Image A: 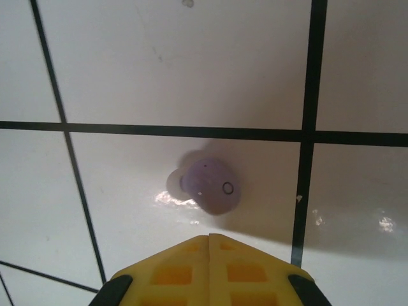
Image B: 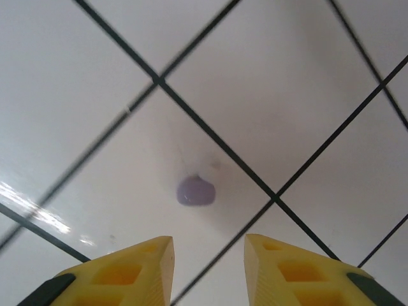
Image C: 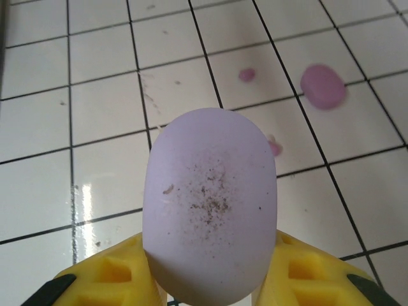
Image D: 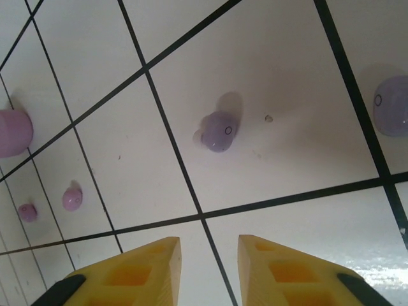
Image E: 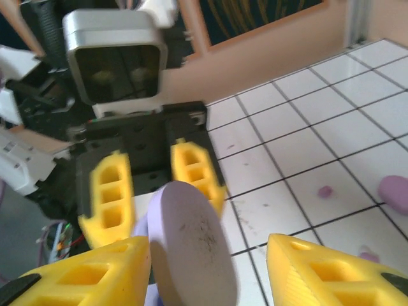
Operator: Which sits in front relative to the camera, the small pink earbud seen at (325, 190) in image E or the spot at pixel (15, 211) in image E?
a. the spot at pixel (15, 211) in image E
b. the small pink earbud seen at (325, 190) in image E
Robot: b. the small pink earbud seen at (325, 190) in image E
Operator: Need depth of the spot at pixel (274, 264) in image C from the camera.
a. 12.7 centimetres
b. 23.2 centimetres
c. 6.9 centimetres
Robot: c. 6.9 centimetres
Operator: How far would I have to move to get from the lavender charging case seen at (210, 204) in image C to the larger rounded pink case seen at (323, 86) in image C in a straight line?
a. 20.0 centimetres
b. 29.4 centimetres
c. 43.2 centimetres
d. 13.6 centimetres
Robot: b. 29.4 centimetres
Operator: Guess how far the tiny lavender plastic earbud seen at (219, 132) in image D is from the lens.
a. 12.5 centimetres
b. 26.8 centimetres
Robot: a. 12.5 centimetres
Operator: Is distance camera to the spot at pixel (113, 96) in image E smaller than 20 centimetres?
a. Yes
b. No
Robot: a. Yes
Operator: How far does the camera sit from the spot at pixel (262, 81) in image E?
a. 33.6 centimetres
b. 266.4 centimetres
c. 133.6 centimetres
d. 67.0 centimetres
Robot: d. 67.0 centimetres
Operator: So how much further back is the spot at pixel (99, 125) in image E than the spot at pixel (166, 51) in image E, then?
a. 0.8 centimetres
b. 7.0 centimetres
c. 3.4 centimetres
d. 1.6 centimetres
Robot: c. 3.4 centimetres
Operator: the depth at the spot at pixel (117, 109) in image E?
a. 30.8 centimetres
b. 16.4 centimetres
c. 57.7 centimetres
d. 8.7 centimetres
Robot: b. 16.4 centimetres
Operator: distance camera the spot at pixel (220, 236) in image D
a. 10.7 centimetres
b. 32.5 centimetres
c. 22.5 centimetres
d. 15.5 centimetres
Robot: d. 15.5 centimetres
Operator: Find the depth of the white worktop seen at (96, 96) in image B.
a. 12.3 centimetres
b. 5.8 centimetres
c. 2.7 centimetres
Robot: a. 12.3 centimetres
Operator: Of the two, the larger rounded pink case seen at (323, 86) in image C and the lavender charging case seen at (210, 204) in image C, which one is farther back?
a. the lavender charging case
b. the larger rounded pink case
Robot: b. the larger rounded pink case
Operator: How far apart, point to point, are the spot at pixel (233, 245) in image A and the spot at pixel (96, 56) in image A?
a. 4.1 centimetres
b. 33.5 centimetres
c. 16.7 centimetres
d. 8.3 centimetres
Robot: d. 8.3 centimetres
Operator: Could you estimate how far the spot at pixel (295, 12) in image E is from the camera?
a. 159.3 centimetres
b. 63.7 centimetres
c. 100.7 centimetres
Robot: b. 63.7 centimetres
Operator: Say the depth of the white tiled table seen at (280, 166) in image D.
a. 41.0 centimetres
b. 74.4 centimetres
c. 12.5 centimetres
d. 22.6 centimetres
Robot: c. 12.5 centimetres
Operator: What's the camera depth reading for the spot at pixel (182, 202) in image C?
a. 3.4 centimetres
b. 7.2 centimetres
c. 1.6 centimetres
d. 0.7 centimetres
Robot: b. 7.2 centimetres
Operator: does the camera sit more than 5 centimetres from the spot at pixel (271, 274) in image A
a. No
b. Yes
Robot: b. Yes
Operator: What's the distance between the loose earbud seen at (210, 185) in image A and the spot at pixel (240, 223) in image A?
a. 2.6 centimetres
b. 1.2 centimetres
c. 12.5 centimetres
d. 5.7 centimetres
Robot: a. 2.6 centimetres
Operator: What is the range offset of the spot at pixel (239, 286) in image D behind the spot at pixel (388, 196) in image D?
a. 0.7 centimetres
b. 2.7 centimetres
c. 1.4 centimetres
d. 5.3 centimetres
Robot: d. 5.3 centimetres
